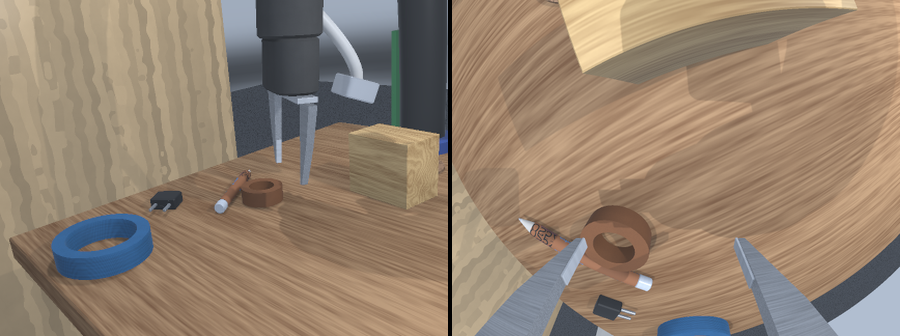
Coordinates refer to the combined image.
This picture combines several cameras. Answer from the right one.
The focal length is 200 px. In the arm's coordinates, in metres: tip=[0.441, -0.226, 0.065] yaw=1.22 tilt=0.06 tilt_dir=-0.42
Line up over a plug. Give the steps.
Plug: pixel (610, 308)
Going straight down, the gripper lands at: (661, 204)
Gap right in the picture ≈ -0.064 m
Gap up in the picture ≈ -0.133 m
Picture right, in the arm's axes = (cos(yaw), sin(yaw)) = (cos(1.22), sin(1.22)) = (0.344, 0.939)
Picture up, in the arm's axes = (-sin(yaw), cos(yaw)) = (-0.939, 0.344)
Move = gap right × picture right + gap up × picture up = -0.064 × (0.344, 0.939) + (-0.133) × (-0.939, 0.344) = (0.103, -0.106) m
New position = tip + move = (0.441, -0.226) + (0.103, -0.106) = (0.544, -0.332) m
Length of the move = √(0.103² + (-0.106)²) = 0.148 m
Lined up before the move (within 0.02 m)? 0.148 ≥ 0.02, so no
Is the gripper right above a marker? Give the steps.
Marker: pixel (562, 242)
Going straight down, the gripper lands at: (661, 204)
Gap right in the picture ≈ -0.088 m
Gap up in the picture ≈ -0.038 m
Picture right, in the arm's axes = (cos(yaw), sin(yaw)) = (cos(1.22), sin(1.22)) = (0.344, 0.939)
Picture up, in the arm's axes = (-sin(yaw), cos(yaw)) = (-0.939, 0.344)
Move = gap right × picture right + gap up × picture up = -0.088 × (0.344, 0.939) + (-0.038) × (-0.939, 0.344) = (0.005, -0.096) m
New position = tip + move = (0.441, -0.226) + (0.005, -0.096) = (0.446, -0.322) m
Length of the move = √(0.005² + (-0.096)²) = 0.096 m
Lined up (within 0.02 m)? 0.096 ≥ 0.02, so no
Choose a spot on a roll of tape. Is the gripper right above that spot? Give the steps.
Roll of tape: pixel (621, 225)
Going straight down, the gripper lands at: (661, 204)
Gap right in the picture ≈ -0.027 m
Gap up in the picture ≈ -0.006 m
Picture right, in the arm's axes = (cos(yaw), sin(yaw)) = (cos(1.22), sin(1.22)) = (0.344, 0.939)
Picture up, in the arm's axes = (-sin(yaw), cos(yaw)) = (-0.939, 0.344)
Move = gap right × picture right + gap up × picture up = -0.027 × (0.344, 0.939) + (-0.006) × (-0.939, 0.344) = (-0.004, -0.027) m
New position = tip + move = (0.441, -0.226) + (-0.004, -0.027) = (0.437, -0.253) m
Length of the move = √((-0.004)² + (-0.027)²) = 0.027 m
Lined up (within 0.02 m)? 0.027 ≥ 0.02, so no
